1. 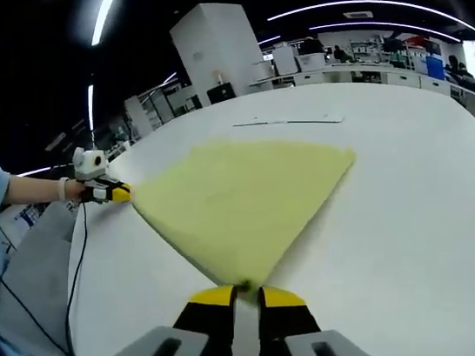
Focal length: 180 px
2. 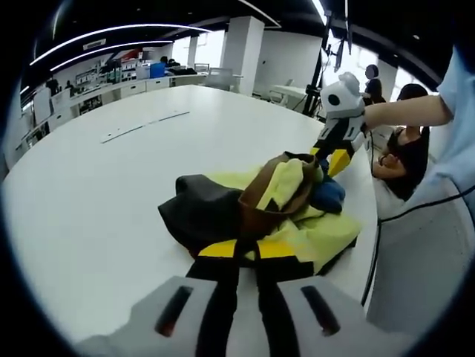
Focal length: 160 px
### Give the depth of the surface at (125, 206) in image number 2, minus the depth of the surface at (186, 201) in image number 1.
-8.9 cm

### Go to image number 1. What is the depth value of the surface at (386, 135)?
~21.3 cm

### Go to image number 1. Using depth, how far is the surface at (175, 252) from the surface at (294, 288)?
~12.5 cm

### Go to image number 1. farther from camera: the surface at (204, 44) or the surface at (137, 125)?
the surface at (137, 125)

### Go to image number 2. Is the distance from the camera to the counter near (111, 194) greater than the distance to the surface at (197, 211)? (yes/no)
yes

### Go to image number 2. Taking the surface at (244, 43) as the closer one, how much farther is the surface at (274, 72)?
~101.0 cm

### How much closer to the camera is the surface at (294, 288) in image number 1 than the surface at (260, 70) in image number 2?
412.9 cm

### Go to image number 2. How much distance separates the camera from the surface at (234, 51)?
~325.7 cm

